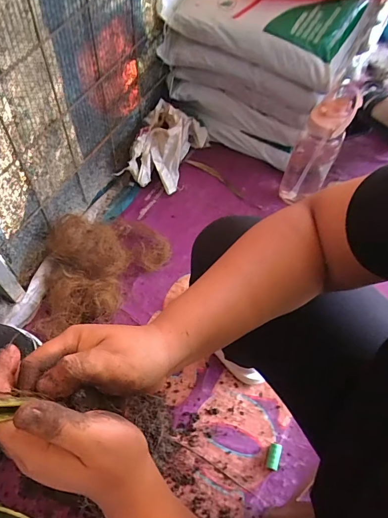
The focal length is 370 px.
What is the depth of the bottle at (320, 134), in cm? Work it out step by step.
Opposite edges: (349, 79), (289, 204)
Physical size ≈ 36.5 cm
Apparent size = √((349 − 289)² + (204 − 79)²) = 139 px
Distance from the camera = focal length × physical size ÷ apparent size = 370 × 36.5 ÷ 139 = 97.2 cm
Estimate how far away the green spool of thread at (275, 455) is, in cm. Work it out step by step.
Opposite edges: (276, 443), (270, 471)
Physical size ≈ 6.0 cm
Apparent size = √((276 − 270)² + (471 − 443)²) = 29 px
Distance from the camera = focal length × physical size ÷ apparent size = 370 × 6.0 ÷ 29 = 76.6 cm
